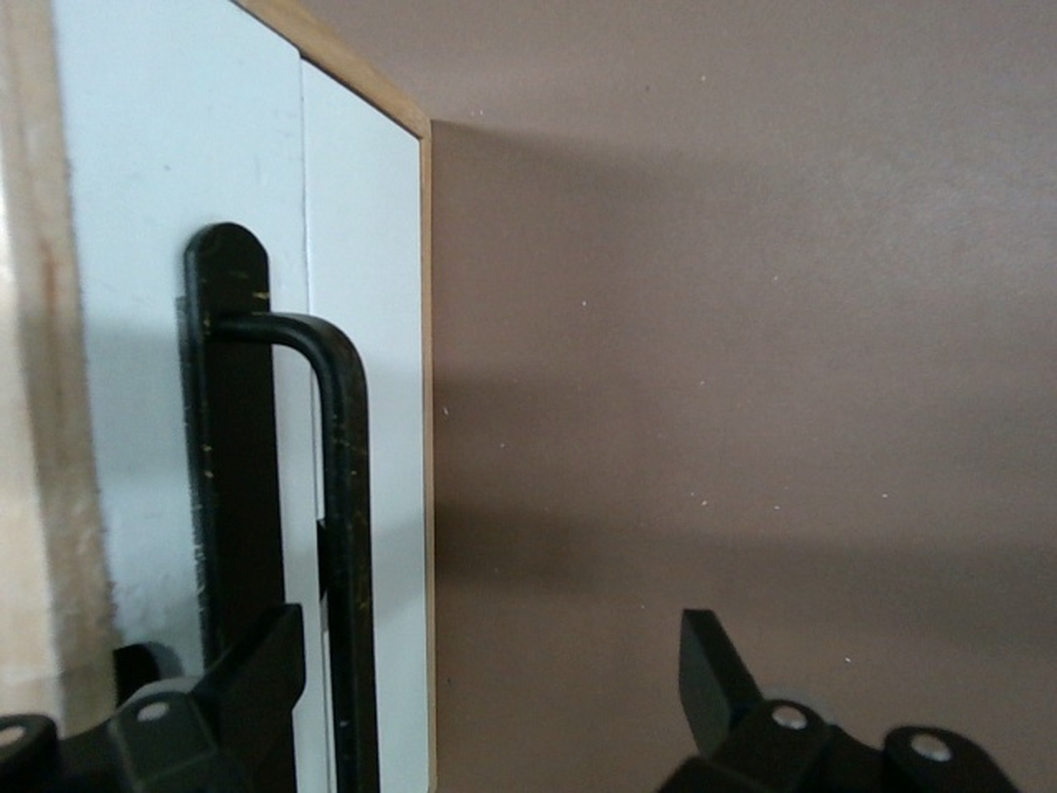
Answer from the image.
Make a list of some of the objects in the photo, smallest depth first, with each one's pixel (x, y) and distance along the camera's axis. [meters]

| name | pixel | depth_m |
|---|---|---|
| white wooden door | [182, 118] | 0.138 |
| black metal door handle | [230, 394] | 0.150 |

